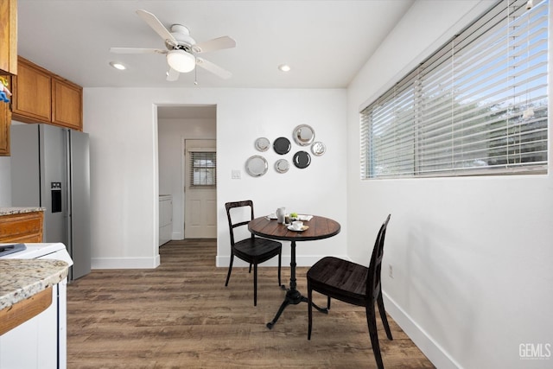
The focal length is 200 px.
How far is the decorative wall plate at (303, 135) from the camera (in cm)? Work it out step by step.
Edges: (292, 135), (315, 135)
True span ≈ 32.0 cm
Span in the image = 315 - 292 = 23 px
Distance = focal length × true span / span in the image = 200 × 32.0 / 23 = 278.3 cm
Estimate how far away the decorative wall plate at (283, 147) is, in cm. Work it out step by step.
Edges: (272, 145), (291, 145)
True span ≈ 25.5 cm
Span in the image = 291 - 272 = 19 px
Distance = focal length × true span / span in the image = 200 × 25.5 / 19 = 268.4 cm
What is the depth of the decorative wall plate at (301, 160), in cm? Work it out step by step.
Edges: (301, 150), (301, 169)
True span ≈ 25.9 cm
Span in the image = 169 - 150 = 19 px
Distance = focal length × true span / span in the image = 200 × 25.9 / 19 = 272.6 cm
